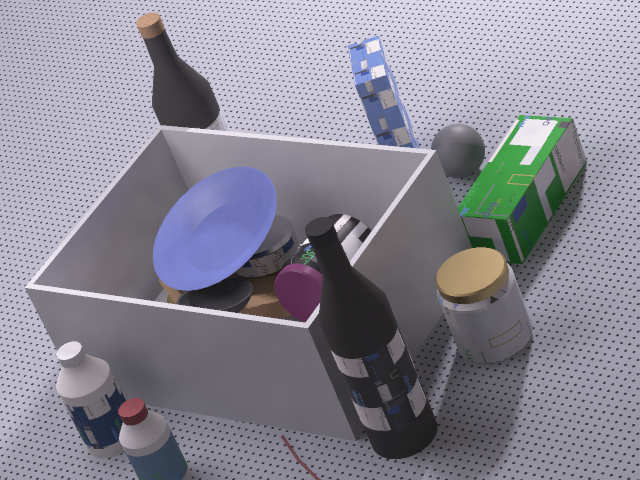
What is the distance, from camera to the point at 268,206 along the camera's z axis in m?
2.870

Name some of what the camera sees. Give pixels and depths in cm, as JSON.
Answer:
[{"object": "ball", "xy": [459, 150], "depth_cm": 300.4}, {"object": "bottle", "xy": [91, 399], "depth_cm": 279.7}]

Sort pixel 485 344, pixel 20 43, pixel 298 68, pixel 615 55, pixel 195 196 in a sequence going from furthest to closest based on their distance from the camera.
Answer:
pixel 20 43, pixel 298 68, pixel 615 55, pixel 195 196, pixel 485 344

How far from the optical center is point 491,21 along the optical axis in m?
3.298

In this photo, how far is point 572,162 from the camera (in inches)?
116.59

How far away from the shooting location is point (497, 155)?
2.943 metres

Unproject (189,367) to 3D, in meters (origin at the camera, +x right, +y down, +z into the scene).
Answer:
(-0.147, 0.144, 2.803)

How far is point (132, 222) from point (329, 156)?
268mm

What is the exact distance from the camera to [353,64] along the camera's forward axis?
118.08 inches

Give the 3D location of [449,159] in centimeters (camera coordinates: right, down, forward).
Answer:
(15.7, -9.7, 300.8)

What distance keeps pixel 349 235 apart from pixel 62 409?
416 millimetres

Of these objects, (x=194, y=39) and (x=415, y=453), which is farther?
(x=194, y=39)

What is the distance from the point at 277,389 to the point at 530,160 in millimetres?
427

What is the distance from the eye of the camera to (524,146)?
293.9 centimetres

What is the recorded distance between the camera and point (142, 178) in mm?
3009

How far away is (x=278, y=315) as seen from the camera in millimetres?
2862

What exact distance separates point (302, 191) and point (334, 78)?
376 millimetres

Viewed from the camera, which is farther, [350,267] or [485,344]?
[485,344]
